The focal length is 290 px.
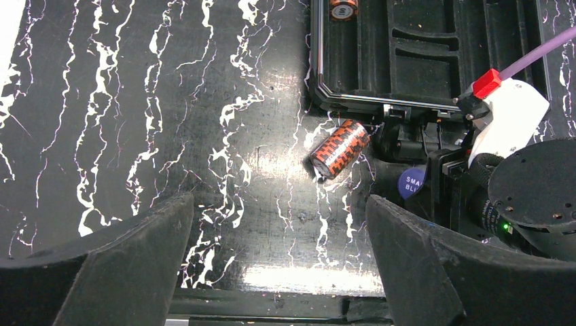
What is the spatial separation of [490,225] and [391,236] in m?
0.19

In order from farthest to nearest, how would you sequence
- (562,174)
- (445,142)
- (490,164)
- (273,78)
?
(445,142)
(273,78)
(490,164)
(562,174)

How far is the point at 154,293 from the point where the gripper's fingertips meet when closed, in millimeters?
69

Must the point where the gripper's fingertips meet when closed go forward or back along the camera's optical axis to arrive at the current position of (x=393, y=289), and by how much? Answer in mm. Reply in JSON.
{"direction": "back", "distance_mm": 36}

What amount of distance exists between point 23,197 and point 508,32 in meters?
0.66

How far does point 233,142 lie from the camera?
35.7 centimetres

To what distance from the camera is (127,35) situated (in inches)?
13.98

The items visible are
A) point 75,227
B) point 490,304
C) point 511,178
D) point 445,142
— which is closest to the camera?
point 490,304

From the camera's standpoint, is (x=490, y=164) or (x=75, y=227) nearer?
(x=490, y=164)

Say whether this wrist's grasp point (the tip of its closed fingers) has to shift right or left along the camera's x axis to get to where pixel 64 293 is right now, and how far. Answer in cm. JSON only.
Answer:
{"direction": "left", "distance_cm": 4.4}

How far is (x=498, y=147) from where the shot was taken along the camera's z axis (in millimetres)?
244

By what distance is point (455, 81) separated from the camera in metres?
0.40

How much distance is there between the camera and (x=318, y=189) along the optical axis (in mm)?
365

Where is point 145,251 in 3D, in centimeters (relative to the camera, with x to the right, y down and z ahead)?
(-4.6, 2.9, 9.8)

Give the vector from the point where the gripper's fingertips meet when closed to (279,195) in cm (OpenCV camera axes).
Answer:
(-0.2, 1.9, 20.7)

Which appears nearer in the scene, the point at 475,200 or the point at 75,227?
the point at 475,200

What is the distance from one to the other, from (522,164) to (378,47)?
25.7 cm

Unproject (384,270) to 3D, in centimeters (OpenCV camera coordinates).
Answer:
(4.3, 4.4, 12.4)

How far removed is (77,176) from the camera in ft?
1.06

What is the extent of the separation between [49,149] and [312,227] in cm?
31.2

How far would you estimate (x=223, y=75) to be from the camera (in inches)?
14.47

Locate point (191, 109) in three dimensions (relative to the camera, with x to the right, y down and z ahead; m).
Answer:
(-0.110, -0.069, 0.355)

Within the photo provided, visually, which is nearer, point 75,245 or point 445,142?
point 75,245

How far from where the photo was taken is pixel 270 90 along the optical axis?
375 millimetres

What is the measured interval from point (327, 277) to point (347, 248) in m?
0.04

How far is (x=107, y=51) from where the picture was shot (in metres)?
0.35

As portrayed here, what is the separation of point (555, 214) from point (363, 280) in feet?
0.77
